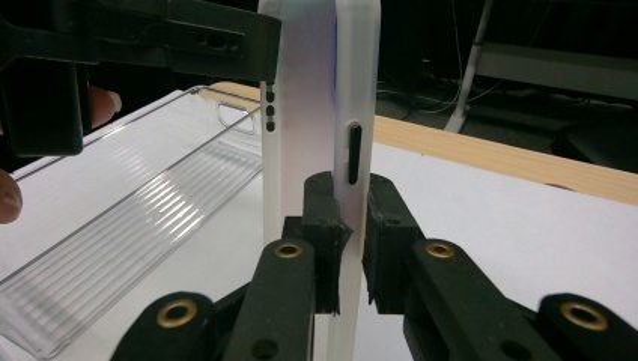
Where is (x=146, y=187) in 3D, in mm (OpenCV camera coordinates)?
(-179, 8, 340)

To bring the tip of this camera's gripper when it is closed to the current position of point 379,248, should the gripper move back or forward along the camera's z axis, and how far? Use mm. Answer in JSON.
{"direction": "back", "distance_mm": 36}

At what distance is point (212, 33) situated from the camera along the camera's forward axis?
10.8 cm

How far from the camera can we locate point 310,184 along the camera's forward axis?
97mm

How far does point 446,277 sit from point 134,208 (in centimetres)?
32.6

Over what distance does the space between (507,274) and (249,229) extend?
0.214 meters

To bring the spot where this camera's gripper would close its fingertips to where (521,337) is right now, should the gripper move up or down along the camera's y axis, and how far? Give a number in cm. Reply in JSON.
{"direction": "down", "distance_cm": 1.6}

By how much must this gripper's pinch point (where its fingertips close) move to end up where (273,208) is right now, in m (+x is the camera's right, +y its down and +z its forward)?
(-0.029, 0.006, 0.036)

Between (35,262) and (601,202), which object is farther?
(601,202)

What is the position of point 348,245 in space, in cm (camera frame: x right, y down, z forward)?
(0.8, 1.8, 8.9)

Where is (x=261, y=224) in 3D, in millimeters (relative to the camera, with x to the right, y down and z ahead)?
(-52, 41, 297)

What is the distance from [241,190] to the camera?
333 millimetres

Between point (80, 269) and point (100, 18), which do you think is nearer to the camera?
point (100, 18)

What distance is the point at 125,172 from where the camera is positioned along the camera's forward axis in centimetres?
36.1

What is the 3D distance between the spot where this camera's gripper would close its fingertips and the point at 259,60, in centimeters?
5.9

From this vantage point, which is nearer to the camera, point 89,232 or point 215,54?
point 215,54

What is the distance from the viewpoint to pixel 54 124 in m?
0.096

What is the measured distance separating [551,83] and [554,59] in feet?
0.326

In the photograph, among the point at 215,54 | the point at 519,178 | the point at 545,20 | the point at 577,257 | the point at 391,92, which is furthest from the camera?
the point at 391,92

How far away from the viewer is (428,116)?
1.647 metres

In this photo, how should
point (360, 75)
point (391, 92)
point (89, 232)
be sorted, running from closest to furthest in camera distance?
point (360, 75) → point (89, 232) → point (391, 92)

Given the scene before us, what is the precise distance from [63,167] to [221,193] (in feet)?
0.652

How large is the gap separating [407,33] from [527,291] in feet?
4.942

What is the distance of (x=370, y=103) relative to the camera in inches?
3.02

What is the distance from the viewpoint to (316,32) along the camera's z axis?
10.8cm

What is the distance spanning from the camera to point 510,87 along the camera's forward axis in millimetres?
1758

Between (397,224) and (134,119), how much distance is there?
0.474 m
